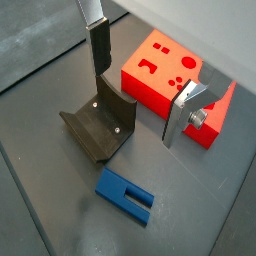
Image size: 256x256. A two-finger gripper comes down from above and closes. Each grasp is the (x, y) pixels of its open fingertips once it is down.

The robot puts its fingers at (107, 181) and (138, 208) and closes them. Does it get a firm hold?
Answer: No

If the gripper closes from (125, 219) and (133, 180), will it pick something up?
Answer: Yes

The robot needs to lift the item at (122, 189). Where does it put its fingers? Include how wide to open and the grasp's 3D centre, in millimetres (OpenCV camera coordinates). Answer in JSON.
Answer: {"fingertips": [[116, 217], [130, 176]], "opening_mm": 61, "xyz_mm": [-1, 92, 282]}

